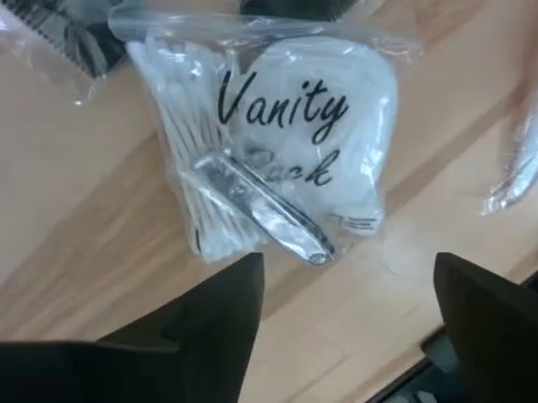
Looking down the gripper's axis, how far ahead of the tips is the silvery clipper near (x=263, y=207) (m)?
0.043 meters
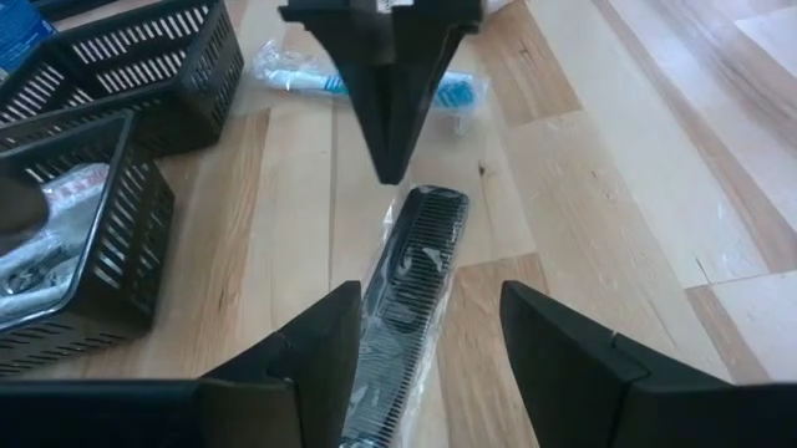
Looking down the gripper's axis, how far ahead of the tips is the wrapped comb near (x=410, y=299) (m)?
0.052 meters
